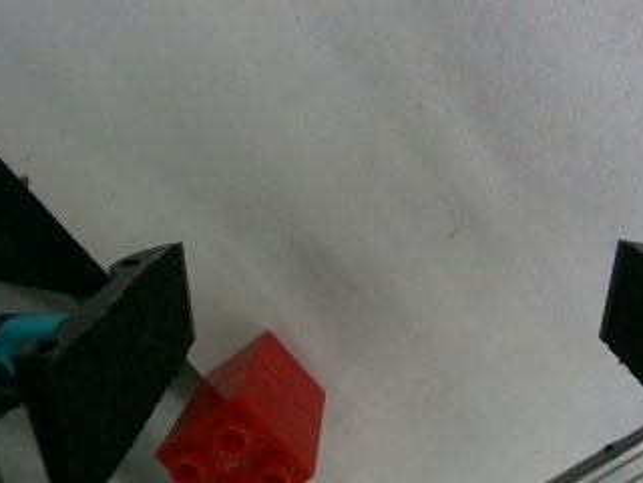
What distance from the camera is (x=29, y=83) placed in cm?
13.3

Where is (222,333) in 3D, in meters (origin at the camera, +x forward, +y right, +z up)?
(0.148, -0.033, -0.030)

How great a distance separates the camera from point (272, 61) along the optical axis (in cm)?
12.9

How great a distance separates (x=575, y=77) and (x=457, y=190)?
1.92 inches

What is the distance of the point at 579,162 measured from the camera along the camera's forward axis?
0.13 meters

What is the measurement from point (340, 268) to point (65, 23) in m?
0.11

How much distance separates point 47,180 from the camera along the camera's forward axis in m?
0.14

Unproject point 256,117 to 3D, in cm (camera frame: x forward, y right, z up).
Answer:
(13.3, -1.9, 3.7)

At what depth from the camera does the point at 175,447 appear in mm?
116

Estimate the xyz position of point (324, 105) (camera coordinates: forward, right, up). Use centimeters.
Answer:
(13.1, 0.1, 4.1)

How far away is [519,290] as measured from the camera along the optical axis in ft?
0.46

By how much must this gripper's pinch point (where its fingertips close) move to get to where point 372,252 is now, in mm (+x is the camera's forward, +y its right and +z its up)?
(29, 1, 3)

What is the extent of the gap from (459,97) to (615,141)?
0.170ft

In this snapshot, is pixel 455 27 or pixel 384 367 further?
pixel 384 367

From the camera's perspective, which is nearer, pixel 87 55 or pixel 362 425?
pixel 87 55

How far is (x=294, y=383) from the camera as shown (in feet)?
0.45

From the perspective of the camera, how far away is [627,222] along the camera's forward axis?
135mm

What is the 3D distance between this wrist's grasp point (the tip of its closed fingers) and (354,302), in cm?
3.6

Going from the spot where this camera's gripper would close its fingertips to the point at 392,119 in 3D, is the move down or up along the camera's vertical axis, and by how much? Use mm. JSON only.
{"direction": "up", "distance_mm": 43}

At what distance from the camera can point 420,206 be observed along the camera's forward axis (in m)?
0.14

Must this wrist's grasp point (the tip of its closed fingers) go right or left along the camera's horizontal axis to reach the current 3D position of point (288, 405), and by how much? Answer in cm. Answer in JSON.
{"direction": "left", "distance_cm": 2.5}

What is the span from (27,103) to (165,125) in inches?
1.62

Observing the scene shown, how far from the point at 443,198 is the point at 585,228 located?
0.159 ft

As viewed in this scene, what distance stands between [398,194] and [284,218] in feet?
0.12
